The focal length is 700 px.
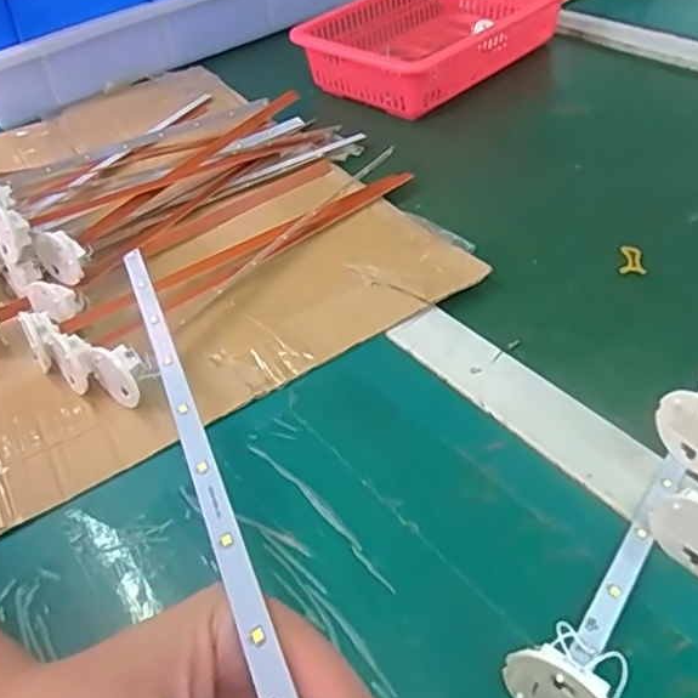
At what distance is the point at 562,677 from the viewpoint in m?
0.25

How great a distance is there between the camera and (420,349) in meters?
0.41

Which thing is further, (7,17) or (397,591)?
(7,17)

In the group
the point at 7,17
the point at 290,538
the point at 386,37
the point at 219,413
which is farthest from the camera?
the point at 386,37

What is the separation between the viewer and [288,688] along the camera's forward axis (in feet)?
0.60

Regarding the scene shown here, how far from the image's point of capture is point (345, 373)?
398mm

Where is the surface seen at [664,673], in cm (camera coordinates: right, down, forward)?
(11.5, 11.7, 28.4)

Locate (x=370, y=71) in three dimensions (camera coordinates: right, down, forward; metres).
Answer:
(0.020, -0.248, 0.604)

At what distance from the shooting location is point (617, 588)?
29.7 centimetres

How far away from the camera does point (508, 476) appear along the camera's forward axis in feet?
1.13

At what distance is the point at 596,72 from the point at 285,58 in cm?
35.2

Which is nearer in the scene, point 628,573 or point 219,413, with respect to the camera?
point 628,573

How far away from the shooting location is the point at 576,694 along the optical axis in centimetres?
25.3

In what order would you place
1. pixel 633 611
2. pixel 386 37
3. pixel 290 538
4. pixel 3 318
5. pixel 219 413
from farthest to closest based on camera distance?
1. pixel 386 37
2. pixel 3 318
3. pixel 219 413
4. pixel 290 538
5. pixel 633 611

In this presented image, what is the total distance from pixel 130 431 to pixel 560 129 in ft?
1.42

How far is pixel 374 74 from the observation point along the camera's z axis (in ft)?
1.99

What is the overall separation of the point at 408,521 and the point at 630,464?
10.8 cm

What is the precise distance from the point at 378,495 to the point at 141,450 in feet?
0.41

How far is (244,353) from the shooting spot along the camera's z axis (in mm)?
410

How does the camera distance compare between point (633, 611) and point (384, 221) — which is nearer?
point (633, 611)

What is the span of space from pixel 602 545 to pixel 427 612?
8.0 centimetres

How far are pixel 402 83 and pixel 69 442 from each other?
15.75 inches

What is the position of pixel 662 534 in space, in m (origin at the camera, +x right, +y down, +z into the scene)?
(0.127, 0.075, 0.311)
